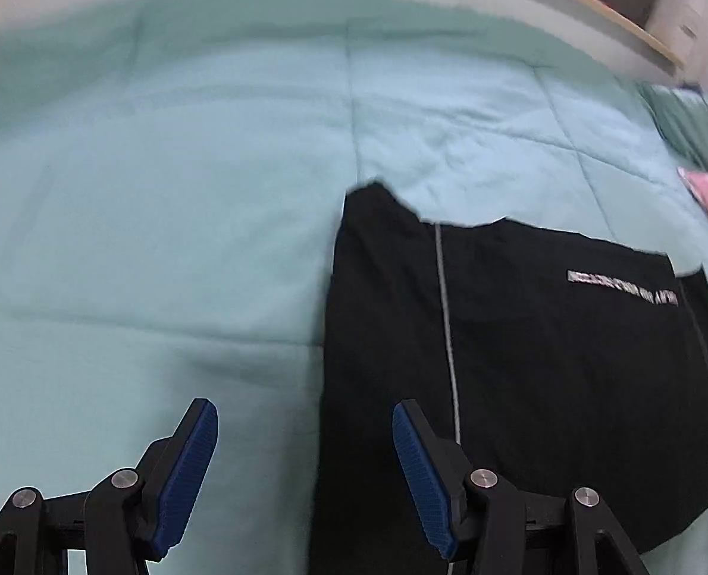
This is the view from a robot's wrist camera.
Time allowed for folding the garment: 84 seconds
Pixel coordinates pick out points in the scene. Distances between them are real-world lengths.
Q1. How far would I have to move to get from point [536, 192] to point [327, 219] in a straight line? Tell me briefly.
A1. Straight line: 259 mm.

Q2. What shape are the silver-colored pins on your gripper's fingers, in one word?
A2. Round

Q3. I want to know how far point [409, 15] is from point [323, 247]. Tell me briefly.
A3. Estimated: 498 mm.

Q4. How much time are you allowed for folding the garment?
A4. I am allowed 84 seconds to fold the garment.

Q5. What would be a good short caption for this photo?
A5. Black garment on a pale green quilt

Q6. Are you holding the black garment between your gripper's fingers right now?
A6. No, the gripper is open.

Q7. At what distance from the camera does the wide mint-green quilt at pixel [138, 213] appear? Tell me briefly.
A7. Looks like 288 mm.

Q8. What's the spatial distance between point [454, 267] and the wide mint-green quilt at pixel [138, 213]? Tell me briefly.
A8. 277 mm

